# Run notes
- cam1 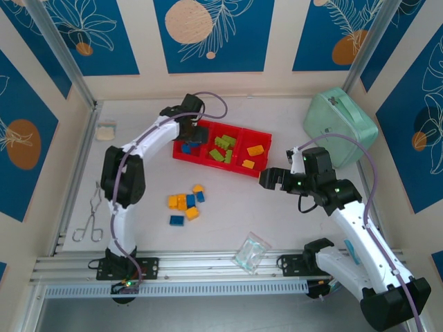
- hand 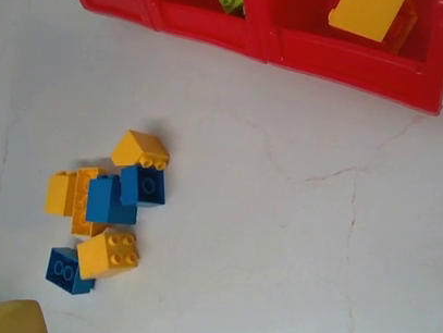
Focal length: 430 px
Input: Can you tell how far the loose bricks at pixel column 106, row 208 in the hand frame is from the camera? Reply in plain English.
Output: 37.2 centimetres from the camera.
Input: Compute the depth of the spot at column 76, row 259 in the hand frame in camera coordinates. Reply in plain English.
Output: 40.7 centimetres or so.
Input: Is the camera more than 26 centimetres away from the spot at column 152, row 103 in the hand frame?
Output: yes
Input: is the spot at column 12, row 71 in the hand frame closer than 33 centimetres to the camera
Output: no
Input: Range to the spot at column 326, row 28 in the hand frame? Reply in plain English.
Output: It's 29.2 centimetres away.
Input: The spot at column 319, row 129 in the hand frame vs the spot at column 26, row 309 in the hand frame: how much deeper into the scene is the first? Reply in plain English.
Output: I'd say 20.5 centimetres.
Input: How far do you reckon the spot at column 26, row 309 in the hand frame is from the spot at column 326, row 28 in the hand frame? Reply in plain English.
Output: Roughly 26.2 centimetres.
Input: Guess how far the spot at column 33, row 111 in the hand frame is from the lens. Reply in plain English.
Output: Approximately 53.2 centimetres.
